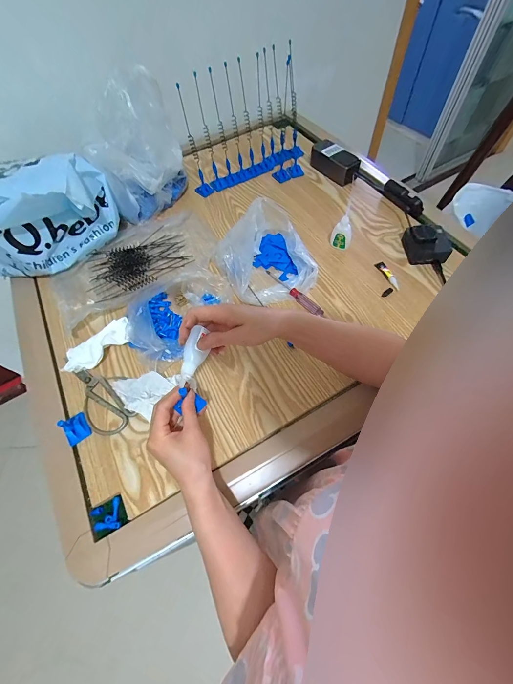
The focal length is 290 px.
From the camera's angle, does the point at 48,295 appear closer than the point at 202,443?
No

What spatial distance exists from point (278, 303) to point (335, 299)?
0.11 metres

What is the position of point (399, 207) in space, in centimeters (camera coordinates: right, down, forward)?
(34.2, -32.1, 68.9)

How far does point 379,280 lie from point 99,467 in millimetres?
605

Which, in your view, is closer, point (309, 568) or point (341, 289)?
point (309, 568)

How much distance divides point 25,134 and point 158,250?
0.49 m

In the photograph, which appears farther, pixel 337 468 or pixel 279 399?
pixel 279 399

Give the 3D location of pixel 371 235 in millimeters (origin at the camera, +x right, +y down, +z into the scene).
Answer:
(262, -242, 660)

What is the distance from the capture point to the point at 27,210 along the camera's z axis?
1.790 ft

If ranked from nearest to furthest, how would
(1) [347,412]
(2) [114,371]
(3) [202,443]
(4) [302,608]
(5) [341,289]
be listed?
(4) [302,608], (3) [202,443], (1) [347,412], (2) [114,371], (5) [341,289]

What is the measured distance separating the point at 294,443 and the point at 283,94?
0.79 m

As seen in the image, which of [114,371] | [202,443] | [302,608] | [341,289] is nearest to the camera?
[302,608]

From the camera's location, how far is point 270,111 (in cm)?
71.7

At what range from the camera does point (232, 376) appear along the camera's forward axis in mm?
504

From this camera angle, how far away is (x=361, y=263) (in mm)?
619

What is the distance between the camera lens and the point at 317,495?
12.87 inches

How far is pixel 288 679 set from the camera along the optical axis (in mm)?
196

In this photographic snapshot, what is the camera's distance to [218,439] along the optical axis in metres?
0.45

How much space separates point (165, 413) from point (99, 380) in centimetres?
23.3

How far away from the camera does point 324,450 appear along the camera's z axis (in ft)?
1.50

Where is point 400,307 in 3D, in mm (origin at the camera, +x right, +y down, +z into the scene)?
(276, -66, 555)

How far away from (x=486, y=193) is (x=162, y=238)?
2.802 ft

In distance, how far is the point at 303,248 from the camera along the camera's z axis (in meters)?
0.56
